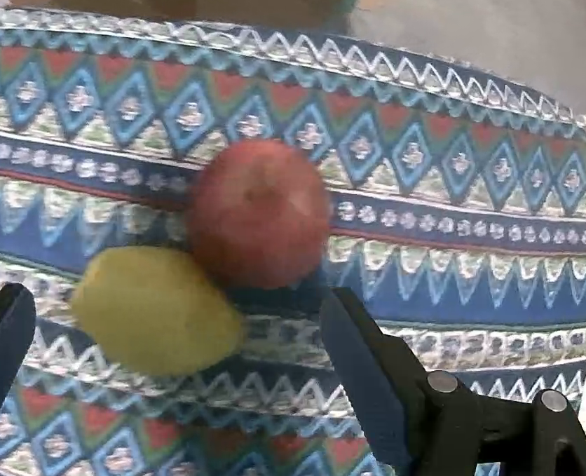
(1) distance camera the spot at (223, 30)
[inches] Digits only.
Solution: 9.5
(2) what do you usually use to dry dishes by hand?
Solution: a tea towel
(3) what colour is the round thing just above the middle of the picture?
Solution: It's red.
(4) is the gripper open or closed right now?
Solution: The gripper is open.
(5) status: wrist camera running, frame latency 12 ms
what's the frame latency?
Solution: 12 ms
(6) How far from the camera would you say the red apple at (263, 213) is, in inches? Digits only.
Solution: 7.5
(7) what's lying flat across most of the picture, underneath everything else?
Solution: It's a patterned cloth.
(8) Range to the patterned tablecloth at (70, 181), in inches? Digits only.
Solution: 8.9
